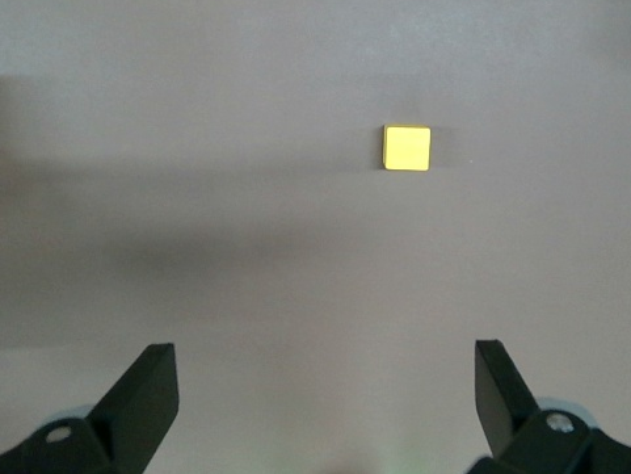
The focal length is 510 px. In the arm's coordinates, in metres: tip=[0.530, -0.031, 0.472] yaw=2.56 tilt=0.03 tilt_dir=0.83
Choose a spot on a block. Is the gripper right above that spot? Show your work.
Block: pixel (407, 147)
Spot straight below the gripper: (349, 159)
Error right in the picture ≈ 0.068 m
Error up in the picture ≈ 0.018 m
Picture right, in the arm's axes = (cos(yaw), sin(yaw)) = (cos(2.56), sin(2.56)) = (-0.836, 0.549)
Picture up, in the arm's axes = (-sin(yaw), cos(yaw)) = (-0.549, -0.836)
Move = error right · picture right + error up · picture up = 0.068 · (-0.836, 0.549) + 0.018 · (-0.549, -0.836) = (-0.067, 0.022) m
New position = tip + move = (0.530, -0.031) + (-0.067, 0.022) = (0.463, -0.009) m
Length of the move = √((-0.067)² + 0.022²) = 0.071 m
Lined up (within 0.02 m)? 0.071 ≥ 0.02, so no
